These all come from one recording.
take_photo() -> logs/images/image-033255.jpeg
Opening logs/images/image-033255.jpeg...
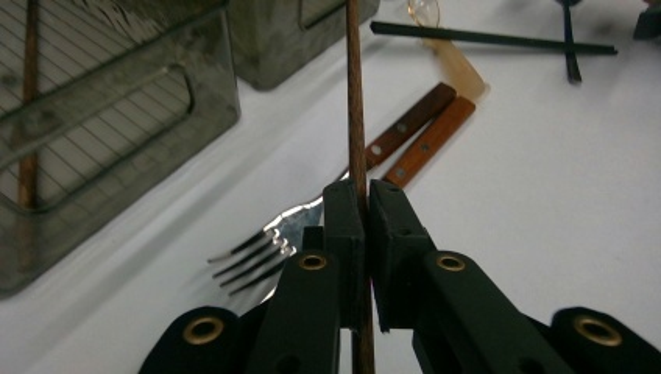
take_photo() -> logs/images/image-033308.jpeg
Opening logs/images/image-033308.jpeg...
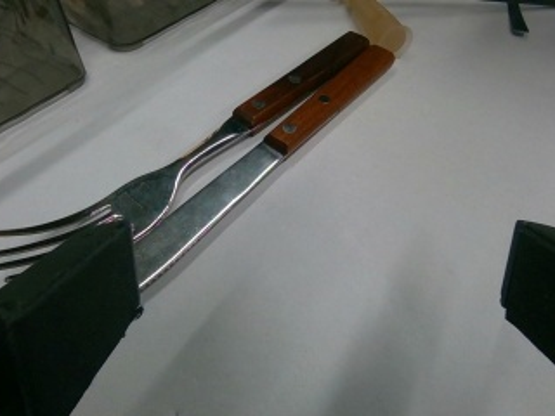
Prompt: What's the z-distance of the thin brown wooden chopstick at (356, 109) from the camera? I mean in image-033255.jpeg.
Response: 4.2 inches

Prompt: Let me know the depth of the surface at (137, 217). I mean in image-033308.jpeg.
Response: 5.5 inches

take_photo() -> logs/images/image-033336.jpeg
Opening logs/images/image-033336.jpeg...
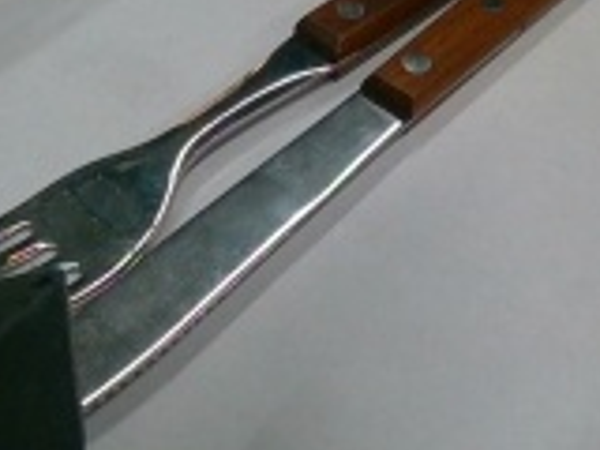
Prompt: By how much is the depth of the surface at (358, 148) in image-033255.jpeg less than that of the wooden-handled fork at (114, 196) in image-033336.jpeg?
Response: 1.9 inches

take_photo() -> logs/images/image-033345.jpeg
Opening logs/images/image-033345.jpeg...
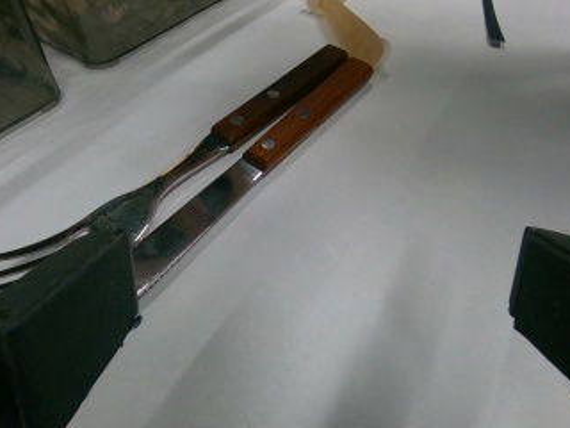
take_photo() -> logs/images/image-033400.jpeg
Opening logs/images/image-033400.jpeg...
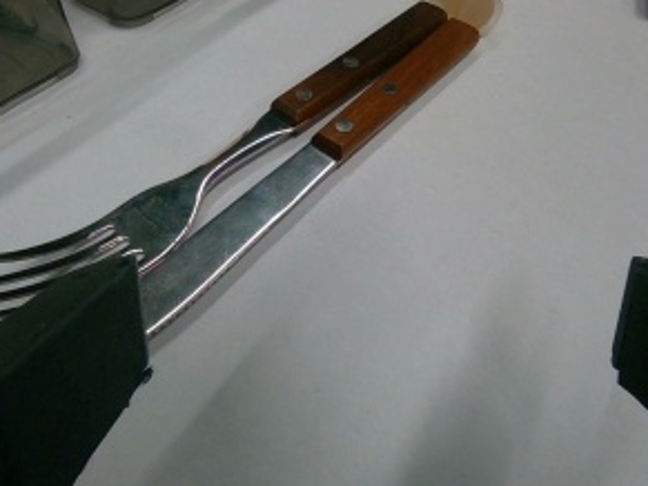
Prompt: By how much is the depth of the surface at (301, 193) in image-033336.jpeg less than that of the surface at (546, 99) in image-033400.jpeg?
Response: 1.7 inches

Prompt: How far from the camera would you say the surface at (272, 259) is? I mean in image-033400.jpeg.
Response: 5.5 inches

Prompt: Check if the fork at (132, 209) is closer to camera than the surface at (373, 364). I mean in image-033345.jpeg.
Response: no

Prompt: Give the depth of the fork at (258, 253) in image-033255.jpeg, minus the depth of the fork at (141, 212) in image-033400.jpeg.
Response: 1.0 inches

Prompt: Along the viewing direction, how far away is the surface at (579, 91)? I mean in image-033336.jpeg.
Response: 6.7 inches

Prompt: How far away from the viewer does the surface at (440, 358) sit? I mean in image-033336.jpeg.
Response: 5.2 inches

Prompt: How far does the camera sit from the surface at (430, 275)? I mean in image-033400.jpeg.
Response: 5.5 inches

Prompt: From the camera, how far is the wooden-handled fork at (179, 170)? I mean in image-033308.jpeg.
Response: 6.0 inches

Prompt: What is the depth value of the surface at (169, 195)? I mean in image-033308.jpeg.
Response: 5.7 inches

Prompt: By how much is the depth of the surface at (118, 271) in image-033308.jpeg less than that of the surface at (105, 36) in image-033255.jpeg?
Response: 6.4 inches

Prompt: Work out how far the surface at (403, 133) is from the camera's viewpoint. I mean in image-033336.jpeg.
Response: 6.3 inches

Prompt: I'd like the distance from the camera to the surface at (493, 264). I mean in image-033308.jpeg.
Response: 5.5 inches

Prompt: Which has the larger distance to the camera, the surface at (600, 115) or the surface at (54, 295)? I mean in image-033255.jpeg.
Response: the surface at (600, 115)

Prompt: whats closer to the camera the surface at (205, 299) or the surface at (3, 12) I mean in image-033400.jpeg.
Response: the surface at (205, 299)

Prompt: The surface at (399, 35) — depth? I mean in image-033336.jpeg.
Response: 6.9 inches

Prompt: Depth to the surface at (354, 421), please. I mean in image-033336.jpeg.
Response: 4.9 inches

